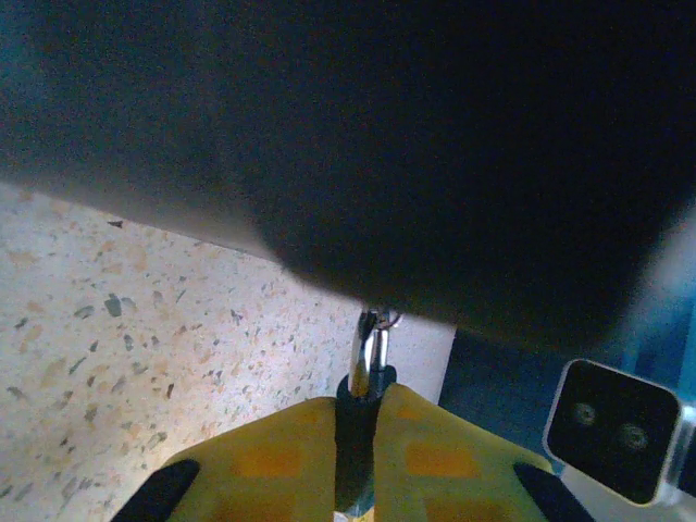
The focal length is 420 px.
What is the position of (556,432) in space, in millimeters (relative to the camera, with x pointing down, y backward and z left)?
(75, -184, -91)

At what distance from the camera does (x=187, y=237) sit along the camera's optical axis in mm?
95

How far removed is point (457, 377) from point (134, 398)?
2.069 feet

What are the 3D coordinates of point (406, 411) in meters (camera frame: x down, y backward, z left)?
(0.028, -0.079, -0.011)

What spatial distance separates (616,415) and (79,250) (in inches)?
7.54

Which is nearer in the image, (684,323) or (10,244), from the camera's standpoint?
(10,244)

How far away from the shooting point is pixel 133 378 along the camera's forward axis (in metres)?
0.090

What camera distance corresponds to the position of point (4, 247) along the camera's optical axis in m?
0.062

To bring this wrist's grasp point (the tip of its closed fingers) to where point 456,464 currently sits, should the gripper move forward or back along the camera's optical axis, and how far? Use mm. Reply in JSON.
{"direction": "back", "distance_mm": 30}

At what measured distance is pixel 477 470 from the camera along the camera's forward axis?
61 mm

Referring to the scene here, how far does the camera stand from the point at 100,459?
86 mm

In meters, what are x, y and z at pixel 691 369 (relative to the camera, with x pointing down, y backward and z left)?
(0.147, -0.565, -0.463)

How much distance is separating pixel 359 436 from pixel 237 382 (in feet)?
0.197

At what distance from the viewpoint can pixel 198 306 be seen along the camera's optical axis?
0.104 meters

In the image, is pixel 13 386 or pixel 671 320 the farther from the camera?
pixel 671 320

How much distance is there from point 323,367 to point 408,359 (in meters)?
0.181

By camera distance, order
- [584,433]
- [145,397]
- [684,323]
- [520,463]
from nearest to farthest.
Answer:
[520,463], [145,397], [584,433], [684,323]

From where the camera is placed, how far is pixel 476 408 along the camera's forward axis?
643 millimetres

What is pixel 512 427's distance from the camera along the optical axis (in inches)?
24.48

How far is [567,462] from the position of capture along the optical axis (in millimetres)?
177

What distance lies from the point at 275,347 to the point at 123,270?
7.0cm

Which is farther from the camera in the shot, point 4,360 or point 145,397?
point 145,397

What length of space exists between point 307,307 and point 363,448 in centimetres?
8.6

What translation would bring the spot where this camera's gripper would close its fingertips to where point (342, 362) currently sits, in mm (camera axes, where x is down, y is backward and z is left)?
(15, -113, 4)

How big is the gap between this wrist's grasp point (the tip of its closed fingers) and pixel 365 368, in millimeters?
11

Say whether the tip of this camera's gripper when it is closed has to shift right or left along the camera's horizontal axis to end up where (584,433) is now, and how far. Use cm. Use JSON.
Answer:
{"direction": "right", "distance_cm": 9.7}

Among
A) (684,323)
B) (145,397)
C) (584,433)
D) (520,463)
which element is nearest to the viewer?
(520,463)
